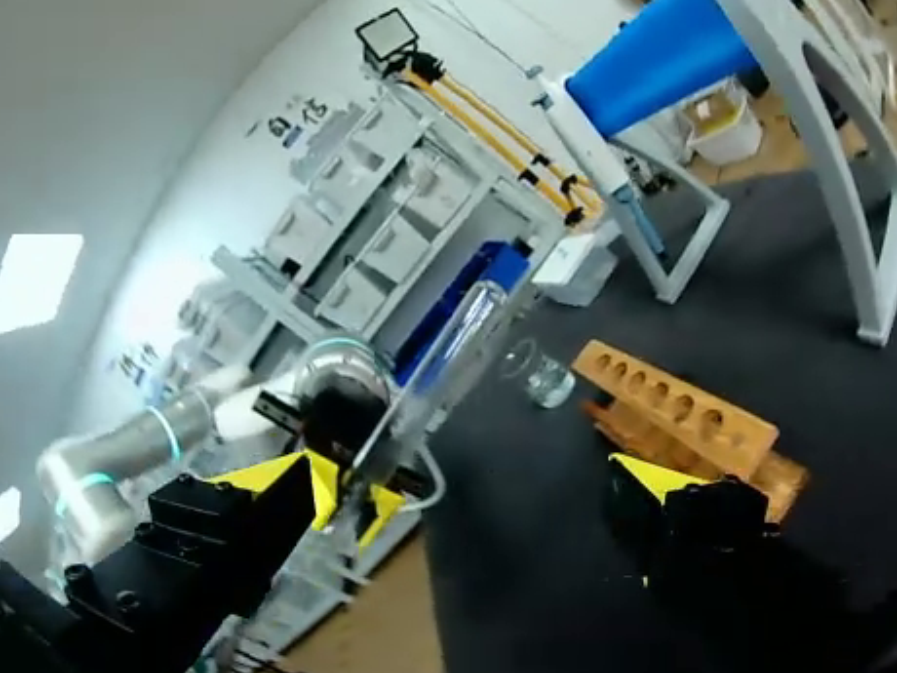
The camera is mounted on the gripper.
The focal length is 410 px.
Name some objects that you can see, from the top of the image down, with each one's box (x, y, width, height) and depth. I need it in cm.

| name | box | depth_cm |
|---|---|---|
| white storage bin | [688, 90, 74, 76] | 164.0 |
| cardboard box | [682, 90, 57, 49] | 167.0 |
| white storage bin | [351, 99, 70, 73] | 182.0 |
| white storage bin | [310, 156, 72, 62] | 185.2 |
| white storage bin | [396, 160, 76, 68] | 183.0 |
| white storage bin | [263, 197, 70, 70] | 181.5 |
| white storage bin | [359, 215, 70, 68] | 183.2 |
| white storage bin | [316, 269, 70, 63] | 186.1 |
| glass beaker | [501, 337, 74, 73] | 51.9 |

